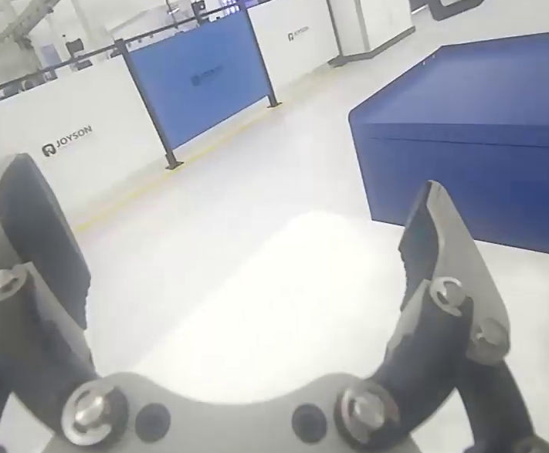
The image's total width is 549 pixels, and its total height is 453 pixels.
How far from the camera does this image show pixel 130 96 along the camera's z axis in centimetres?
232.1

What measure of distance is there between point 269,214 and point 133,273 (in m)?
0.767

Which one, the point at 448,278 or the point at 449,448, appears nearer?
the point at 448,278

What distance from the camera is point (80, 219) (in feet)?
7.705

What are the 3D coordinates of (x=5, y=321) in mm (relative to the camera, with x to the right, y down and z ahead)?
(-56, 19, 70)

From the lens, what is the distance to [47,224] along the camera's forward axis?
0.304 ft

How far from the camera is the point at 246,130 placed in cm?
306.3

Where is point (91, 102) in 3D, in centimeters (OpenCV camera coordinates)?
(-129.1, -87.2, 216.3)

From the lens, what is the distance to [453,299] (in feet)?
0.285

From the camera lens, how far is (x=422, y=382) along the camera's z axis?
3.05 inches

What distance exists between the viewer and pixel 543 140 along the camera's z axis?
1.489 feet

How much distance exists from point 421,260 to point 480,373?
0.099ft

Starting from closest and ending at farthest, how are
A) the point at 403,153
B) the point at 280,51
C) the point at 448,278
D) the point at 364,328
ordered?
the point at 448,278 → the point at 364,328 → the point at 403,153 → the point at 280,51

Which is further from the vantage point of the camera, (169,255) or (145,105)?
(145,105)

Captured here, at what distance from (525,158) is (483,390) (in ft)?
1.622

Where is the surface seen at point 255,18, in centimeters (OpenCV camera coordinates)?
(-18.3, -194.7, 291.4)

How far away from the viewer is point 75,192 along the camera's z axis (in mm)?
2259

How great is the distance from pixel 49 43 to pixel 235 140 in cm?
273.3

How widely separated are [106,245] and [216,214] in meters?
0.749

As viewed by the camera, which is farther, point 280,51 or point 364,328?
point 280,51

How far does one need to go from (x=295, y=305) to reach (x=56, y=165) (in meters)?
2.261

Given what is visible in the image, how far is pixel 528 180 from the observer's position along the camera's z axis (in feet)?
1.619

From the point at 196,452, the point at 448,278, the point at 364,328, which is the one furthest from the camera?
the point at 364,328
